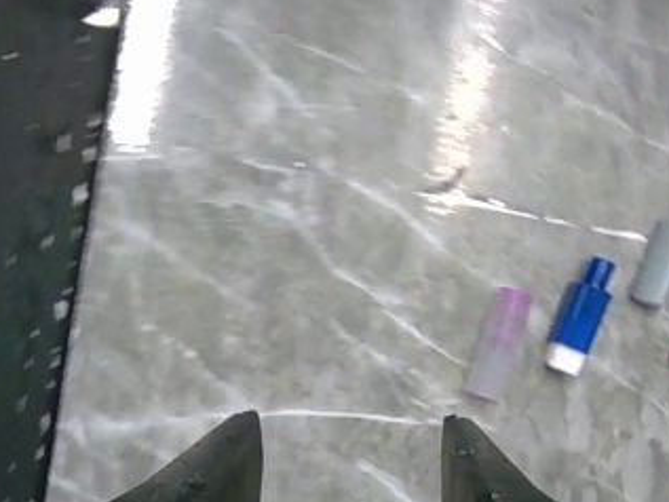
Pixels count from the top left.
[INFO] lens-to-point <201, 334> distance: 28.3 centimeters
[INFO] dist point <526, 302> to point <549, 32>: 9.4 centimeters
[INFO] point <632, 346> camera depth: 29.4 centimeters
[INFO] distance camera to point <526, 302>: 28.5 centimeters
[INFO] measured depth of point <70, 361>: 28.0 centimeters
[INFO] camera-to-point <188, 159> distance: 28.3 centimeters
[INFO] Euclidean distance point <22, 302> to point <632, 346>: 21.2 centimeters
